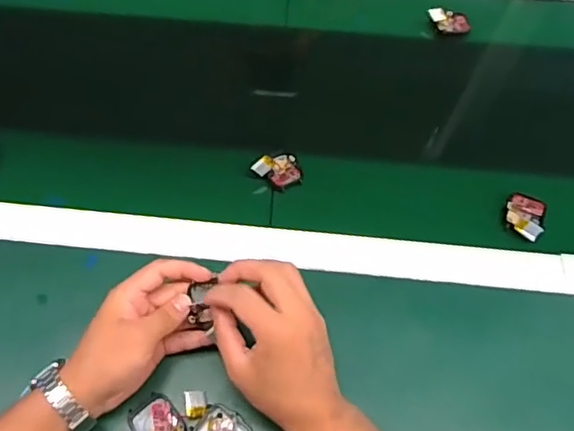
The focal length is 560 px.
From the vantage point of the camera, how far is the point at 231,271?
43.8 centimetres

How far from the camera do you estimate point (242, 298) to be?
41.3 cm

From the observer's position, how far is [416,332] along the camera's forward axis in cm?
52.4

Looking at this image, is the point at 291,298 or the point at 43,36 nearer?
the point at 291,298

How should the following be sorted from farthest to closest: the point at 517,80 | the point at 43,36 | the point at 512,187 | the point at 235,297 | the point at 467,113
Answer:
the point at 467,113, the point at 517,80, the point at 43,36, the point at 512,187, the point at 235,297

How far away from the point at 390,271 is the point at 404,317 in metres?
0.044

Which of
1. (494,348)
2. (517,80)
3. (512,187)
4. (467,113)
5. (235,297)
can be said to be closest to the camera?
(235,297)

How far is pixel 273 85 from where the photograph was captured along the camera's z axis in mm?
1207

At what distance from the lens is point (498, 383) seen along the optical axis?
498mm

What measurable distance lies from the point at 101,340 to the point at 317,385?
0.167 metres

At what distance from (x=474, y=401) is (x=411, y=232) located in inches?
7.72

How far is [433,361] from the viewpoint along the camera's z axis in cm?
51.2

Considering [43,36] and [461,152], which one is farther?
[461,152]

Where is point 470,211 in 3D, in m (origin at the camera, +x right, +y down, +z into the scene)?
(0.189, -0.004, 0.602)

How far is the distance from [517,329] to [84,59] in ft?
2.143

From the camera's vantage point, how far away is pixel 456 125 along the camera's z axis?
3.225 ft

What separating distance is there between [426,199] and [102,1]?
0.643 m

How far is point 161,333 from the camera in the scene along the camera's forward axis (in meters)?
0.440

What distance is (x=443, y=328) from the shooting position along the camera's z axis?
0.520m

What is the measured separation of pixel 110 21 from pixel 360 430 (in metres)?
0.645

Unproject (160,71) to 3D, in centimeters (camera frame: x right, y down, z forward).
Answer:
(-18.9, -21.4, 80.9)

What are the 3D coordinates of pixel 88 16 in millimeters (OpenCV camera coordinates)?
(-286, -286, 772)
